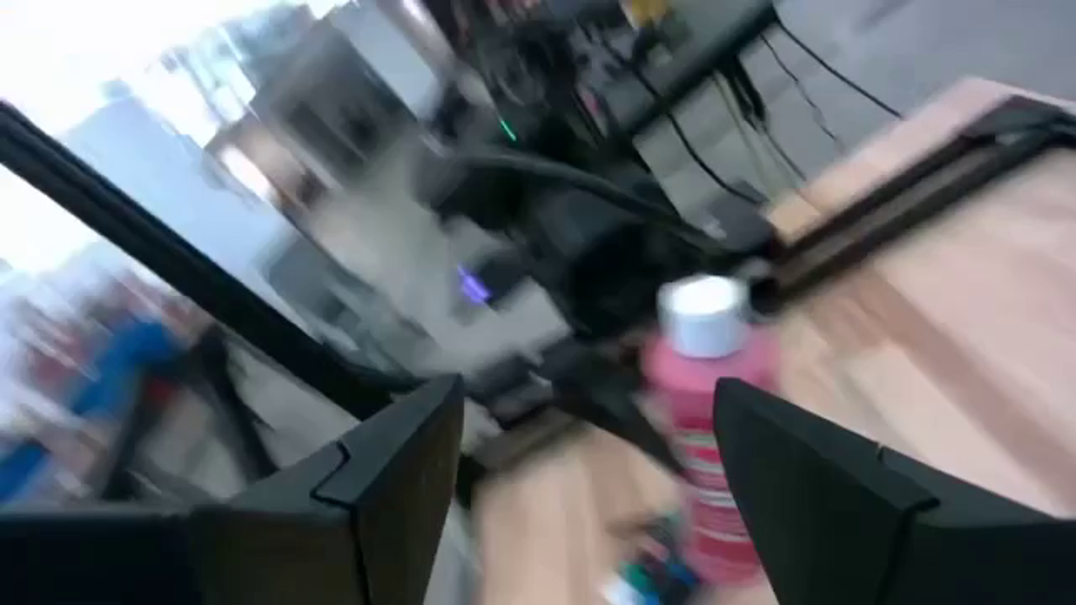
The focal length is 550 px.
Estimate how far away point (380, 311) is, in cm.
355.0
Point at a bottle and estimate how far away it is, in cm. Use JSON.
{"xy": [708, 347], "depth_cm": 20.8}
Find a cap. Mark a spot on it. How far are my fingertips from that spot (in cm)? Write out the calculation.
Where the fingertips would meet: at (590, 398), depth ≈ 10.9 cm
Cap: at (703, 299), depth ≈ 20.8 cm
Ahead = object depth − fingertip depth = 20.8 − 10.9 = 9.9 cm
Right of the fingertips ≈ 5.3 cm
Down from the fingertips ≈ -2.1 cm
Total distance = √(ahead² + right² + down²) = √(9.9² + 5.3² + (-2.1)²) = 11.4 cm
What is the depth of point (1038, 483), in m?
0.356
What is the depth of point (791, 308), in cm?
59.1
